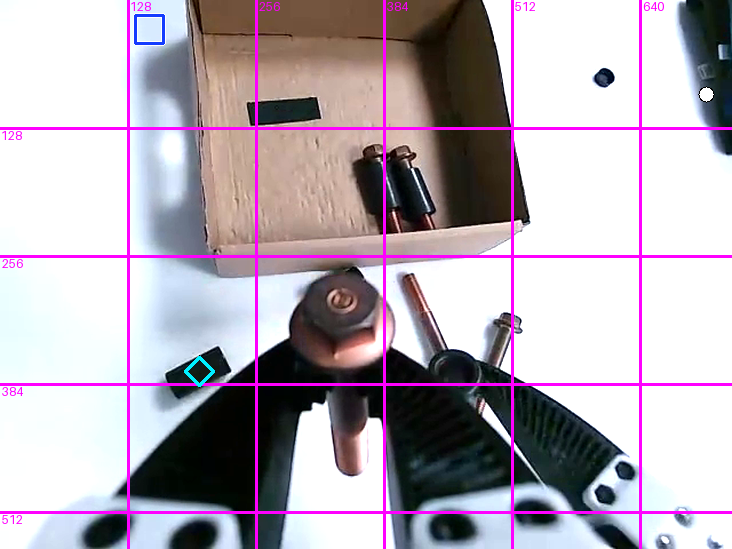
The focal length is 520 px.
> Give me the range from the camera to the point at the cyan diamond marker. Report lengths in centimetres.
The depth is 29.8 cm.
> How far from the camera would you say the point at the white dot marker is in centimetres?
Roughly 46.2 cm.
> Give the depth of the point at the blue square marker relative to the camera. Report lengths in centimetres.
The camera is 36.0 cm from the point at the blue square marker.
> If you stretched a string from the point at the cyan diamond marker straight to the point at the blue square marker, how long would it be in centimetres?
24.0 cm or so.
